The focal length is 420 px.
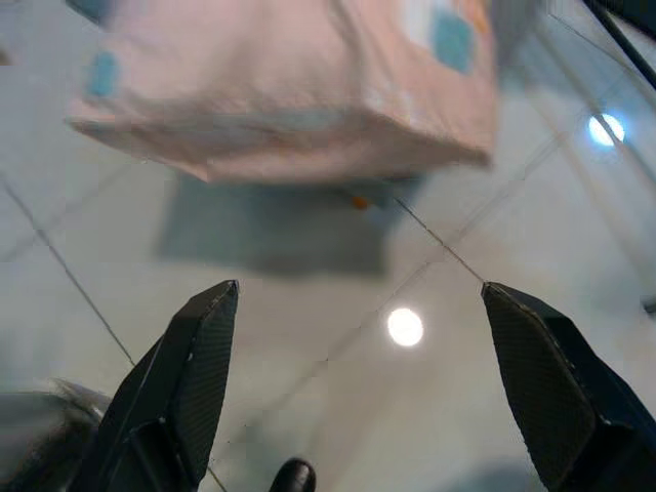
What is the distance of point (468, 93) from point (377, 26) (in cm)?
11.6

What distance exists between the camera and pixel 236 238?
89.0cm

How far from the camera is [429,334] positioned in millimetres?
784

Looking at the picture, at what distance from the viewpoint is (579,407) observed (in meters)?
0.07

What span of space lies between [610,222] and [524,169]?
0.20m

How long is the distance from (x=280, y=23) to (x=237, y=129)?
0.349ft

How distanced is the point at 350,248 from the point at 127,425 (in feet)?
2.64

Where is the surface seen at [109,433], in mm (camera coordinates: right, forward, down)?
(-35, 66, 31)

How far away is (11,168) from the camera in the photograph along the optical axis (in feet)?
3.19

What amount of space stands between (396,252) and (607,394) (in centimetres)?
79.0

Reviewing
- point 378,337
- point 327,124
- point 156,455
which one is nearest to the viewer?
point 156,455

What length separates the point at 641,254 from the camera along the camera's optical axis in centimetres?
83.8

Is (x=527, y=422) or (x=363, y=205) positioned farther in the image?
(x=363, y=205)

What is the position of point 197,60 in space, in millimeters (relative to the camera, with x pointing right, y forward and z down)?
(-121, 379, -164)

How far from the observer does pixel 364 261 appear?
852 millimetres

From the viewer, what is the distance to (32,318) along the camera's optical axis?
83.7 cm

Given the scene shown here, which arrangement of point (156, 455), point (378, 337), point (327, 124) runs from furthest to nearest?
point (378, 337) → point (327, 124) → point (156, 455)

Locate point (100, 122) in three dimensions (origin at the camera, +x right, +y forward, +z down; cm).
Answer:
(-22.5, 40.7, -11.6)

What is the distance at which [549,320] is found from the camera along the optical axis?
8.6 centimetres

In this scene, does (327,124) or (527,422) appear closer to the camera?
(527,422)

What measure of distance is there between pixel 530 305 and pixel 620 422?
0.03 meters

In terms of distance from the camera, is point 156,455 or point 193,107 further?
point 193,107

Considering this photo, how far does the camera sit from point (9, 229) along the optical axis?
912mm
